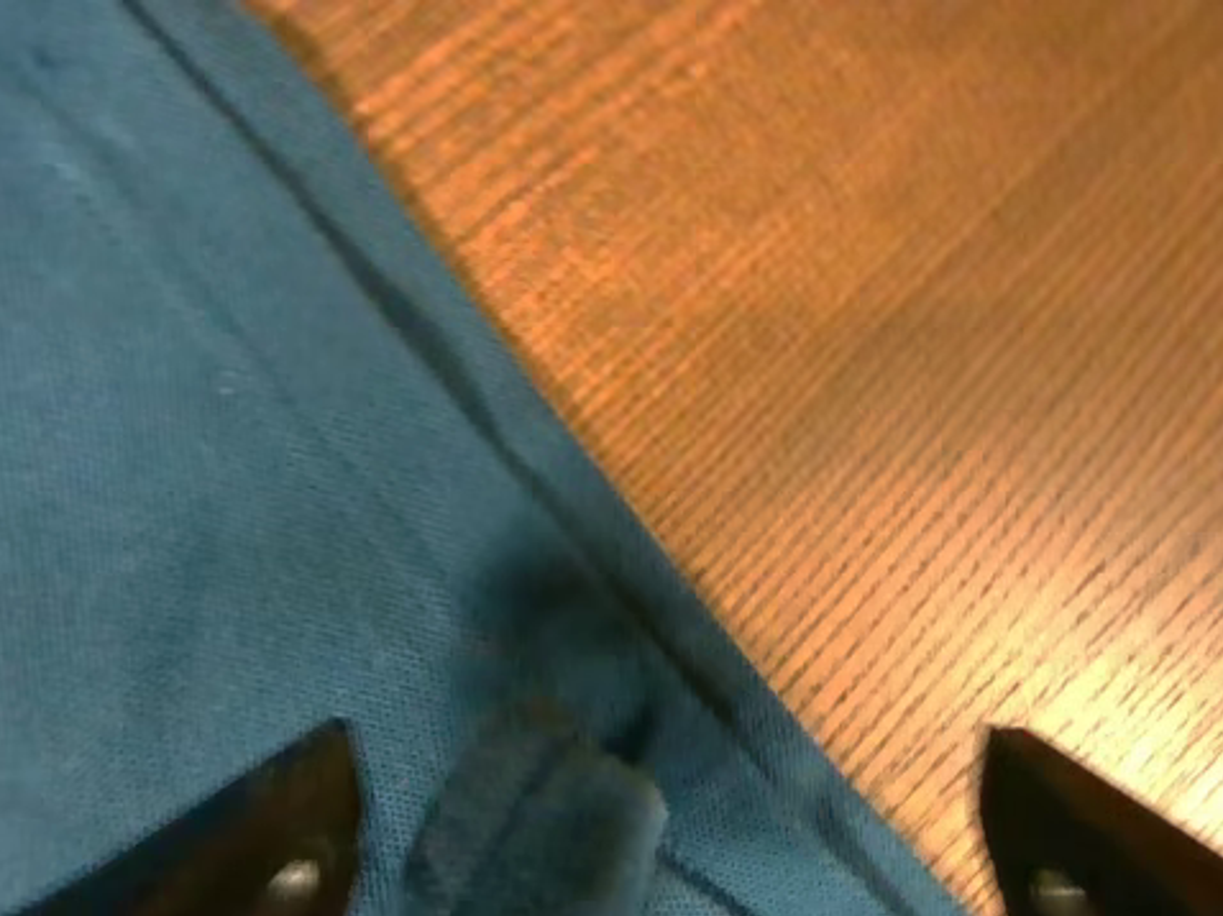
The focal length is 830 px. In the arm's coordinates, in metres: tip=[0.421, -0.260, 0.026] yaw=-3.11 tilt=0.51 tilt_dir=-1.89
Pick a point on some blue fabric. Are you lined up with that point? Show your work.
Blue fabric: pixel (254, 523)
Where the gripper would land: (650, 699)
Error right in the image ≈ -0.056 m
Error up in the image ≈ 0.026 m
Image right, in the arm's axes = (cos(yaw), sin(yaw)) = (cos(-3.11), sin(-3.11)) = (-1.000, -0.032)
Image up, in the arm's axes = (-sin(yaw), cos(yaw)) = (0.032, -1.000)
Move = error right × image right + error up × image up = -0.056 × (-1.000, -0.032) + 0.026 × (0.032, -1.000) = (0.057, -0.024) m
Target = tip + move = (0.421, -0.260) + (0.057, -0.024) = (0.478, -0.284) m
Distance to move = √(0.057² + (-0.024)²) = 0.062 m
Lined up (within 0.02 m)? 0.062 ≥ 0.02, so no
